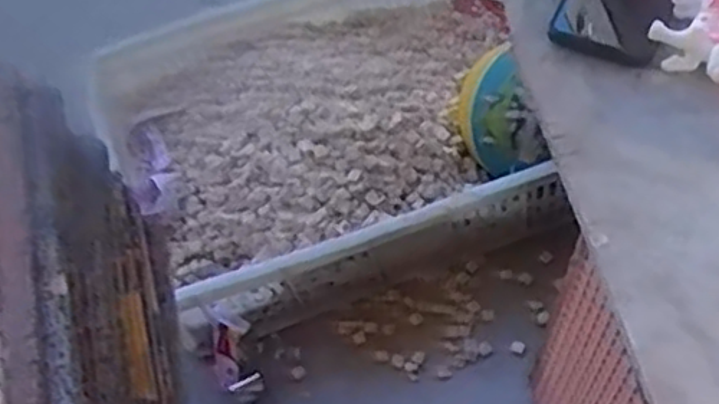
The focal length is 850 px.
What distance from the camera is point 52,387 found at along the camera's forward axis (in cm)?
48.6

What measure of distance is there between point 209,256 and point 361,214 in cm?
18.8

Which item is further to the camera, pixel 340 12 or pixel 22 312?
pixel 340 12

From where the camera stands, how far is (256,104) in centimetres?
108.9

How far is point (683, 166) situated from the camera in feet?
1.80

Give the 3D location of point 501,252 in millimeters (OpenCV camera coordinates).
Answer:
(187, 66, 1102)

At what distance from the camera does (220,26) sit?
1.15 meters

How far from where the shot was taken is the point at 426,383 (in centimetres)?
103.1

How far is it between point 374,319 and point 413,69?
335 mm

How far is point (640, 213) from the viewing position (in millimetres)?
533

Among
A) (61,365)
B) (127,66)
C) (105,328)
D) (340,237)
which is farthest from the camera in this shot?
(127,66)

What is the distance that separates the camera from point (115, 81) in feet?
3.71

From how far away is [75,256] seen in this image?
22.31 inches

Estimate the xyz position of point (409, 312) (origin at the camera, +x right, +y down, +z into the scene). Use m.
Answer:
(0.064, 0.141, 1.074)

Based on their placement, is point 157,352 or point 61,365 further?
point 157,352

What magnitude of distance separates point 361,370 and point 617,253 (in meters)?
0.57

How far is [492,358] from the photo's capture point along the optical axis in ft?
3.35

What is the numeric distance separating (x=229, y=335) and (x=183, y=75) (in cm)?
35.9

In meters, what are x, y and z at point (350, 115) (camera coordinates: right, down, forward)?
(-0.008, -0.101, 1.033)

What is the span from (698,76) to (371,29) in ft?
2.12

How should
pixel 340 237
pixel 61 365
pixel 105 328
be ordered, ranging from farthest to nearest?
pixel 340 237, pixel 105 328, pixel 61 365

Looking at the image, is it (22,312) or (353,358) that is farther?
(353,358)

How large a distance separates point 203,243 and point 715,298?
68.1cm
